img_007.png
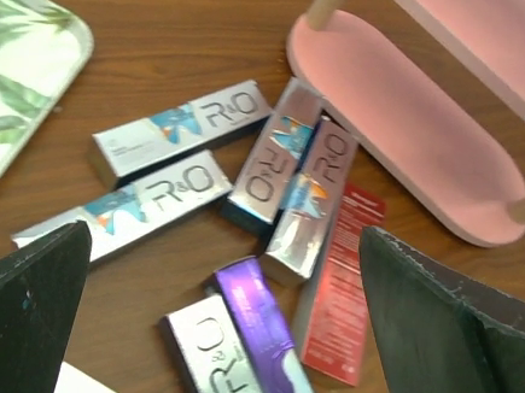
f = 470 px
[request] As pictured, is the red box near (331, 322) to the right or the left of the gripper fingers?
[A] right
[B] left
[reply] [A] right
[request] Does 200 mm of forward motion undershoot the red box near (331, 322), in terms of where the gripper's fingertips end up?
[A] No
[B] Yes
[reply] [A] No
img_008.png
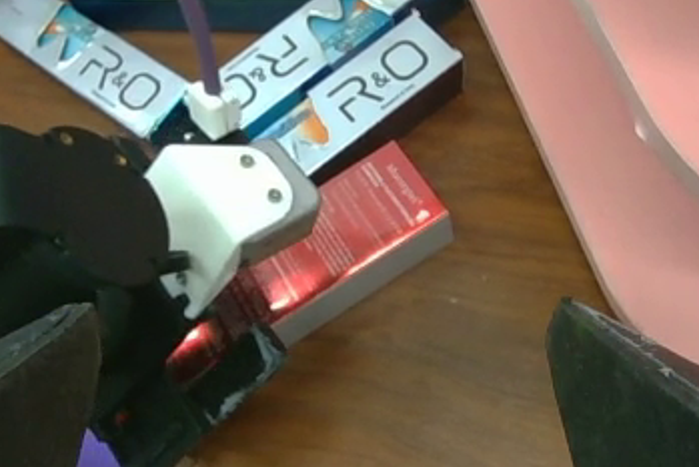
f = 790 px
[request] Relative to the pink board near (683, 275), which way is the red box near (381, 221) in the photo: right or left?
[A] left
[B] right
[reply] [A] left
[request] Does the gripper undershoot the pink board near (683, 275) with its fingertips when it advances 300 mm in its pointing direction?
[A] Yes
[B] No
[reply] [B] No
